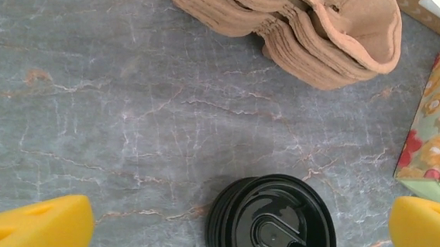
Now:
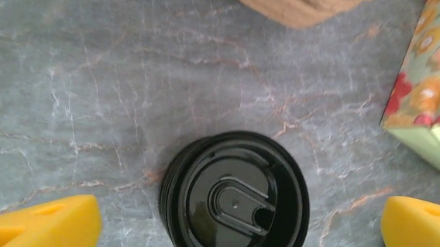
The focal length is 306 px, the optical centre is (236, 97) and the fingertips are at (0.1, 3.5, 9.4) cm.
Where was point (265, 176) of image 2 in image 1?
[296, 214]
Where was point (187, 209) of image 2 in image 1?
[235, 238]
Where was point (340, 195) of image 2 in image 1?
[358, 239]
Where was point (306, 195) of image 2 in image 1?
[333, 232]
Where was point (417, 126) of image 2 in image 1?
[427, 179]
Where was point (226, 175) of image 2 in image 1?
[265, 211]
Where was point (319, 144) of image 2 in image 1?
[339, 190]
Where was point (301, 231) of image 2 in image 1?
out of view
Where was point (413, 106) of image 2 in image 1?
[423, 161]
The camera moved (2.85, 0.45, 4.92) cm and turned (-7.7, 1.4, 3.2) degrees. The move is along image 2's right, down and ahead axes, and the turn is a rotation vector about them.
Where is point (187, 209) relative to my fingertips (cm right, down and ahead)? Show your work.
Same point in image 1: (235, 238)
Lens distortion: small
Without the rotation = (235, 238) rotated by (7.7, -1.4, -3.2) degrees = (234, 191)
Disparity in x = 234 - 187 = 47 px
Pixels from centre = 234 - 236 = -2 px
Depth = (focal length * move right - pixels from centre * move ahead) / disparity = (306 * 2.85 - (-2) * 4.92) / 47 = (872.1 - (-9.84)) / 47 = 881.94 / 47 = 18.8 cm
Right of the camera = (x - centre x) * depth / focal length = (187 - 236) * 18.8 / 306 = -3.0 cm
Down from the camera = (y - centre y) * depth / focal length = (209 - 97) * 18.8 / 306 = 6.9 cm
From the fingertips = (right, down, depth) - fingertips = (-3.0, 6.9, 18.8) - (0.1, 3.5, 9.4) = (-3.1, 3.4, 9.4) cm
If I closed now, would that point be between the fingertips? no
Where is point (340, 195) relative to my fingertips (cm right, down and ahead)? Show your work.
Same point in image 1: (358, 239)
Lens distortion: small, but the parallax is too slight for a reliable depth
Depth by eye ≈ 28.8 cm
Right of the camera = (x - centre x) * depth / focal length = (340 - 236) * 28.8 / 306 = 9.8 cm
Down from the camera = (y - centre y) * depth / focal length = (195 - 97) * 28.8 / 306 = 9.2 cm
From the fingertips = (right, down, depth) - fingertips = (9.8, 9.2, 28.8) - (0.1, 3.5, 9.4) = (9.7, 5.7, 19.4) cm
If I closed now, would that point be between the fingertips? no
